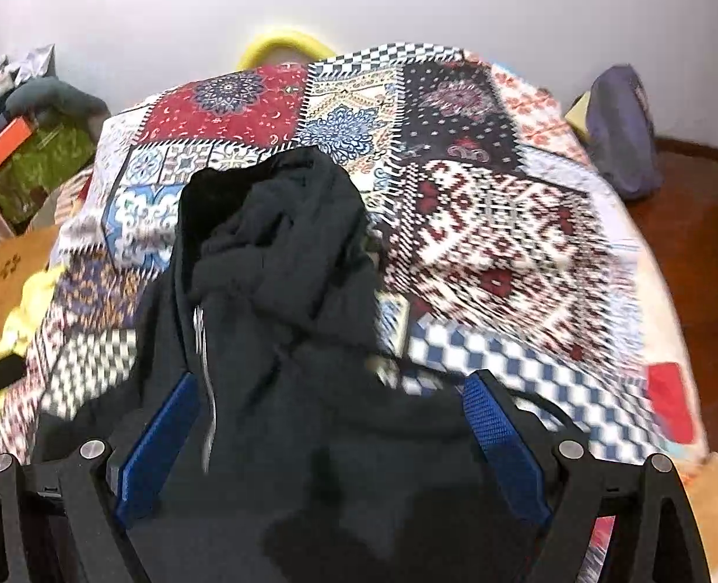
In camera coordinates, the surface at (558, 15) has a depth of 78.8 cm.
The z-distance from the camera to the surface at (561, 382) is 23.4 cm.
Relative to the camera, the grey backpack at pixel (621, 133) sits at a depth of 85.7 cm.
